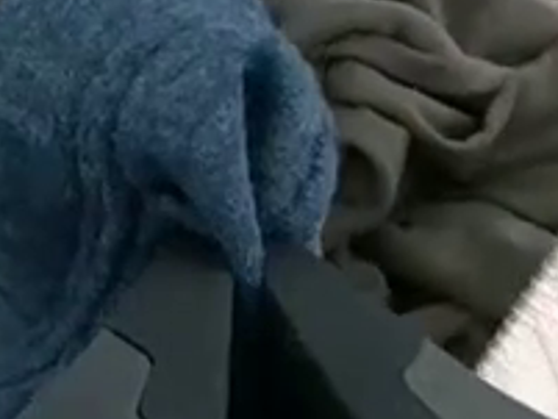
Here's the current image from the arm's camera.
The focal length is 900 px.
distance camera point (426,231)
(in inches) I'd estimate 17.2 inches.
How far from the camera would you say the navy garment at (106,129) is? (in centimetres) I'd estimate 10.2 centimetres.
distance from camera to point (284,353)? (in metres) Maybe 0.085 metres.
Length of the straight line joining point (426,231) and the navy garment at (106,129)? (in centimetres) Straight line: 34.5 centimetres.
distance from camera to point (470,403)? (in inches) Maybe 2.7 inches.
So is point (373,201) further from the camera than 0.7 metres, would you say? Nope.
